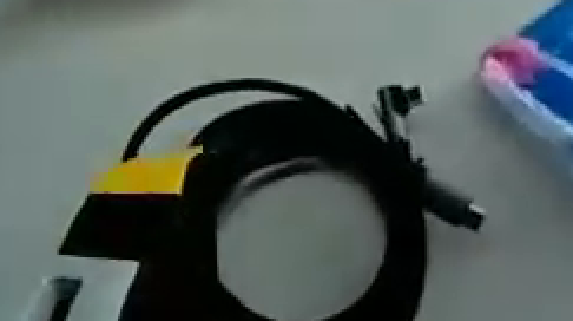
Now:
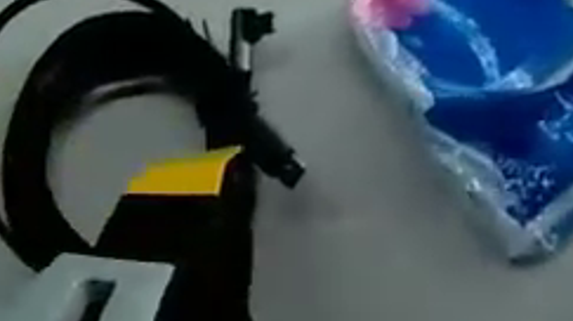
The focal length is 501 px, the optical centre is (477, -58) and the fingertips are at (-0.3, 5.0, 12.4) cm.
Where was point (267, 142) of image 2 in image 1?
[448, 199]
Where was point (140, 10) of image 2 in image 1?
[288, 99]
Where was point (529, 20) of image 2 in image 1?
out of view
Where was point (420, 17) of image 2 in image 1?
[541, 73]
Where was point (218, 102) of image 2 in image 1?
[381, 171]
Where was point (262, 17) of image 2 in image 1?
[410, 92]
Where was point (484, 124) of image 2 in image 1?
out of view
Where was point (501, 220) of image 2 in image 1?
out of view
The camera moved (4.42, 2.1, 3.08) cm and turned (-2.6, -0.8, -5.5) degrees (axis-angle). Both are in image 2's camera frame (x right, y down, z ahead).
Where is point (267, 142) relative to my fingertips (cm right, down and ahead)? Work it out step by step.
In image 1: (448, 199)
Lens distortion: too large to triangulate
Estimated depth ≈ 13.0 cm
Right of the camera ≈ -6.2 cm
Down from the camera ≈ 5.9 cm
From the fingertips = (right, down, depth) - fingertips = (-6.2, 5.9, 13.0) - (-0.3, 5.0, 12.4) = (-5.9, 0.9, 0.6) cm
Between the fingers? no
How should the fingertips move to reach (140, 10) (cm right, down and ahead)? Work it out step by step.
In image 1: (288, 99)
Lens distortion: too large to triangulate
Estimated depth ≈ 15.2 cm
Right of the camera ≈ -12.4 cm
Down from the camera ≈ 2.5 cm
From the fingertips = (right, down, depth) - fingertips = (-12.4, 2.5, 15.2) - (-0.3, 5.0, 12.4) = (-12.1, -2.5, 2.8) cm
Between the fingers? no
